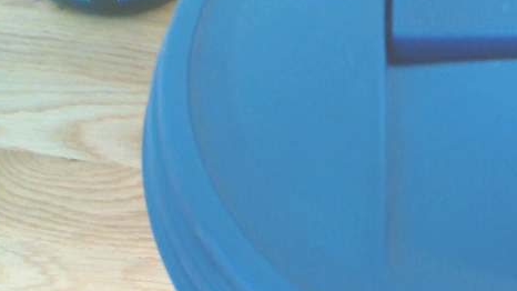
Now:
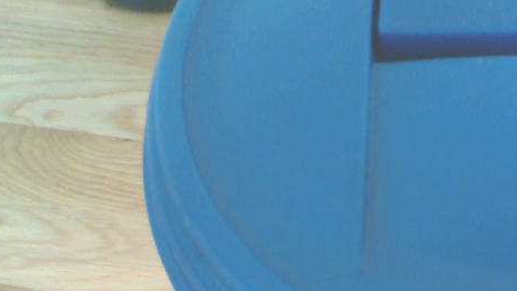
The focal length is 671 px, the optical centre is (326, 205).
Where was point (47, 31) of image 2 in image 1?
out of view
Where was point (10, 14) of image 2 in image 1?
out of view
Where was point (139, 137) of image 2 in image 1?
[87, 156]
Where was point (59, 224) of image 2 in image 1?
out of view
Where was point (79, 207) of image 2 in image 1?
[17, 237]
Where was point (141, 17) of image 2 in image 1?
[93, 21]
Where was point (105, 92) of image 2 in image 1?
[51, 106]
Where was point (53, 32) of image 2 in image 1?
out of view
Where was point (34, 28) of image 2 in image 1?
out of view
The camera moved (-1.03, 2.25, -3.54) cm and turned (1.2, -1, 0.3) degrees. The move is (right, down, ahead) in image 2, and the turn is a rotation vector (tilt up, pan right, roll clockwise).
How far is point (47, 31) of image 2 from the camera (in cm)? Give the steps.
Same point in image 1: out of view, so can't triangulate
Depth ≈ 43.8 cm
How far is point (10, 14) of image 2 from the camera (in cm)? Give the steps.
Same point in image 1: out of view, so can't triangulate
Depth ≈ 44.8 cm
